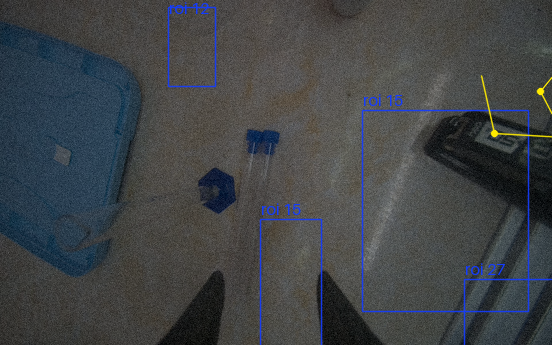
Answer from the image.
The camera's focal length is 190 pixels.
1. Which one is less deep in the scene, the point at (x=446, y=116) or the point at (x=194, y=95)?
point at (x=446, y=116)
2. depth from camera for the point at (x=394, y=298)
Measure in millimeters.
169
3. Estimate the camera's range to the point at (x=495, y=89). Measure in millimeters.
148
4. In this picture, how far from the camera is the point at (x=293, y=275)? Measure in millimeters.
188
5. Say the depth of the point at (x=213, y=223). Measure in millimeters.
206
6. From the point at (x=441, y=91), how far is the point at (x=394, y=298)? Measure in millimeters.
168
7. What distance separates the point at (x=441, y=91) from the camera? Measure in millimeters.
156
